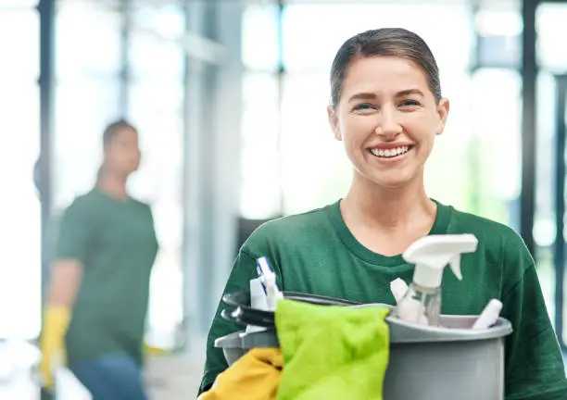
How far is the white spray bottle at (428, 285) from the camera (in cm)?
194.8
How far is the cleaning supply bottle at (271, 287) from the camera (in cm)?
201.2
